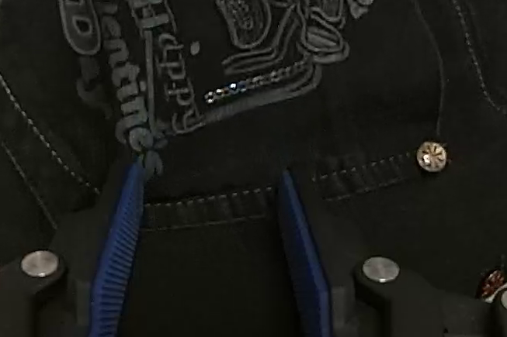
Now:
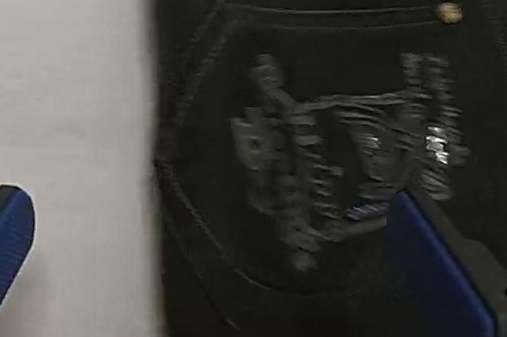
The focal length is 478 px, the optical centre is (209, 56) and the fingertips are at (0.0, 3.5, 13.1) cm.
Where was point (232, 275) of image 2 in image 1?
[60, 173]
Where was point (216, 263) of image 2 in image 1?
[40, 157]
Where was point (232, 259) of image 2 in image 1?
[59, 155]
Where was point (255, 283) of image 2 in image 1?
[87, 185]
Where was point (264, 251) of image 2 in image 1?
[97, 149]
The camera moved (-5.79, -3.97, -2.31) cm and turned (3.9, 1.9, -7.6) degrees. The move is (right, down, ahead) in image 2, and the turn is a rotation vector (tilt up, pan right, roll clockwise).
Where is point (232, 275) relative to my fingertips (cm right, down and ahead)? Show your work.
In image 1: (60, 173)
Lens distortion: large, but it has little effect on this depth
Corrected for the turn = (60, 173) rotated by (-3.9, -1.9, 7.6) degrees = (23, 187)
Shift in x = 23 - 232 = -209 px
Pixels from centre = 23 - 209 = -186 px
Depth = (focal length * move right - pixels from centre * move ahead) / shift = (478 * (-5.79) - (-186) * (-2.31)) / (-209) = (-2767.62 - 429.66) / (-209) = -3197.28 / (-209) = 15.3 cm
Right of the camera ~ 0.8 cm
Down from the camera ~ 7.6 cm
From the fingertips = (right, down, depth) - fingertips = (0.8, 7.6, 15.3) - (0.0, 3.5, 13.1) = (0.8, 4.1, 2.2) cm
Between the fingers? no
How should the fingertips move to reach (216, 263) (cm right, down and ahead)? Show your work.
In image 1: (40, 157)
Lens distortion: large, but it has little effect on this depth
Corrected for the turn = (40, 157) rotated by (-3.9, -1.9, 7.6) degrees = (5, 168)
Shift in x = 5 - 216 = -211 px
Pixels from centre = 5 - 209 = -204 px
Depth = (focal length * move right - pixels from centre * move ahead) / shift = (478 * (-5.79) - (-204) * (-2.31)) / (-211) = (-2767.62 - 471.24) / (-211) = -3238.86 / (-211) = 15.4 cm
Right of the camera ~ 0.2 cm
Down from the camera ~ 7.2 cm
From the fingertips = (right, down, depth) - fingertips = (0.2, 7.2, 15.4) - (0.0, 3.5, 13.1) = (0.2, 3.7, 2.3) cm
Between the fingers? no
